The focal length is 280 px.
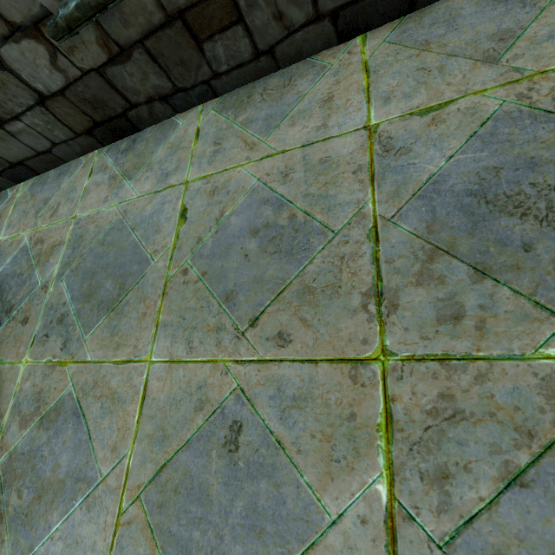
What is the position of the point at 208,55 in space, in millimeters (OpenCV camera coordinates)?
(-461, -1481, 1855)

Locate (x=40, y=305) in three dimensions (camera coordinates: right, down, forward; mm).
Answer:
(-1855, 220, 2170)

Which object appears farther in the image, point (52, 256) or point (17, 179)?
point (17, 179)

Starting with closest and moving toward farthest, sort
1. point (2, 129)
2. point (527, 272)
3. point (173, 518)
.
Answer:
point (527, 272) → point (173, 518) → point (2, 129)

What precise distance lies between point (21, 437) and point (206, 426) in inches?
56.1

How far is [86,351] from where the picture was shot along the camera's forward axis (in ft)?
5.89

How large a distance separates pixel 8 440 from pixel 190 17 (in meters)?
2.90

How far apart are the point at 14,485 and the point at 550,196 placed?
10.2 ft

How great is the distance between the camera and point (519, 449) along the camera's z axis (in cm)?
87

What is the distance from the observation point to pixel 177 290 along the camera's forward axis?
1.66m

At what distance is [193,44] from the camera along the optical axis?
1.80 meters

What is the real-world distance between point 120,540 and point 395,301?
5.46 ft

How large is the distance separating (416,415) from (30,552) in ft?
6.86

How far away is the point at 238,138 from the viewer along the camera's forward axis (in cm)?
188

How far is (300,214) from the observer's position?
4.86 ft

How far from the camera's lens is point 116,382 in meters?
1.61

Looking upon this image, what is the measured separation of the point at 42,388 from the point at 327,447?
1916mm

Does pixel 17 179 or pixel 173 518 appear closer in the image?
pixel 173 518

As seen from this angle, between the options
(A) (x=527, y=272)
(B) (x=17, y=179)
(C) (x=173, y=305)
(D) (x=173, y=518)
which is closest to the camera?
(A) (x=527, y=272)

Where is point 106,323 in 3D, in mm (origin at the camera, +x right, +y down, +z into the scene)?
(-1116, 297, 1808)

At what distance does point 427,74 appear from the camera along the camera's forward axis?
1450 mm

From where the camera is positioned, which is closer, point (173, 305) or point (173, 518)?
point (173, 518)

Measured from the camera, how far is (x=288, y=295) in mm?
1356
